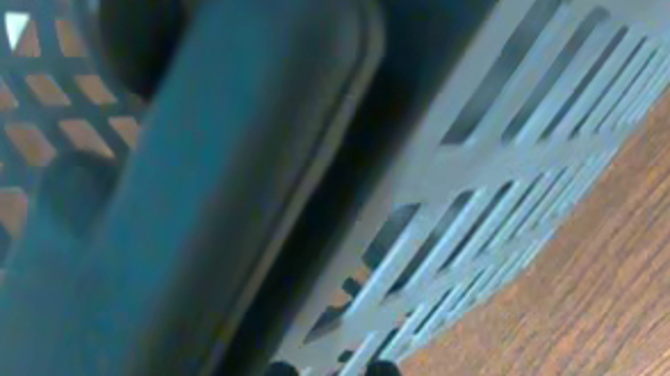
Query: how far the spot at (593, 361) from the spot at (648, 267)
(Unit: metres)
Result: 0.046 metres
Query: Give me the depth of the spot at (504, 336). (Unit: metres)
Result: 0.326 metres
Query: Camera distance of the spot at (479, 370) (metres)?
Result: 0.334 metres
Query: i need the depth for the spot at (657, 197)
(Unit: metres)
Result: 0.285 metres
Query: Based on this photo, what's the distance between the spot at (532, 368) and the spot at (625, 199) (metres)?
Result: 0.083 metres
